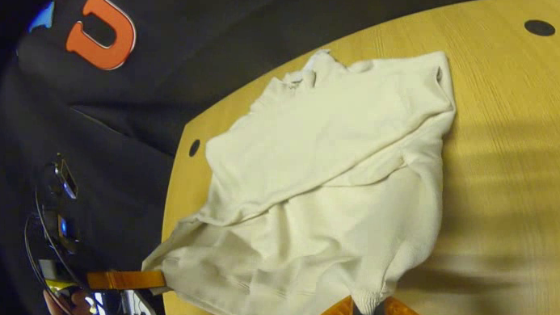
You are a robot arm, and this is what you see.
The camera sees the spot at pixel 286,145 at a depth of 0.41 meters.
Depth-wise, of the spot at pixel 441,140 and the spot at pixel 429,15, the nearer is the spot at pixel 441,140.
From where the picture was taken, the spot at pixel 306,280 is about 0.28 meters away.
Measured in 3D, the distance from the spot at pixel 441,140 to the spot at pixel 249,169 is 0.31 meters.
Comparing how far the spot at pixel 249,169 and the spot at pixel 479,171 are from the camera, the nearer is the spot at pixel 479,171.
